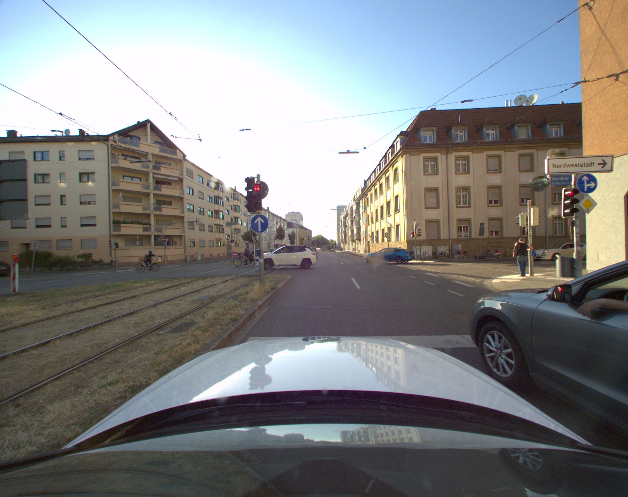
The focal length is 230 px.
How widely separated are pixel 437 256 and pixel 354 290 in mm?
19919

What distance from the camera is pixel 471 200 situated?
24796mm

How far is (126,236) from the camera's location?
30960mm

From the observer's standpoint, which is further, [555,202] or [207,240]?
[207,240]

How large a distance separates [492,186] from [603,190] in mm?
19453

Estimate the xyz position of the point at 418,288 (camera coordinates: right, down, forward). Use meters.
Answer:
(3.58, 1.46, 8.43)

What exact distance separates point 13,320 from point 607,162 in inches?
675

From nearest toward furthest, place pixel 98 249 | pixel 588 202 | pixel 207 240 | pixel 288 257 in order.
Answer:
pixel 588 202 → pixel 288 257 → pixel 98 249 → pixel 207 240

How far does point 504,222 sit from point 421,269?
1701 centimetres

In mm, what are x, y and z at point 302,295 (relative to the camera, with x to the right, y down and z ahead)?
(-515, 1515, 7528)

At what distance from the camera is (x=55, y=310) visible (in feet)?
20.4

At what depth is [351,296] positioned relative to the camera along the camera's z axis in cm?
721

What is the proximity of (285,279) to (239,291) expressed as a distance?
253 cm

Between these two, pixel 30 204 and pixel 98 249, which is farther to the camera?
pixel 98 249

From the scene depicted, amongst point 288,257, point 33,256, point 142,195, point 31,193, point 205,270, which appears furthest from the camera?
point 142,195

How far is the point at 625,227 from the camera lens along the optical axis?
7.44 m

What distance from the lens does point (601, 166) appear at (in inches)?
276

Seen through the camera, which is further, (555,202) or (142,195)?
(142,195)

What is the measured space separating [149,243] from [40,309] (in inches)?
1189

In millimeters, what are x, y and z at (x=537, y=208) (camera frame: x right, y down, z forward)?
(10095, -1736, 10815)

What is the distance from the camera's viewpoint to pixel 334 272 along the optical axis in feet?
46.6

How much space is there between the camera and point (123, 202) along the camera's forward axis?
2904cm

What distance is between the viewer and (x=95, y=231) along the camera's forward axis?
1167 inches
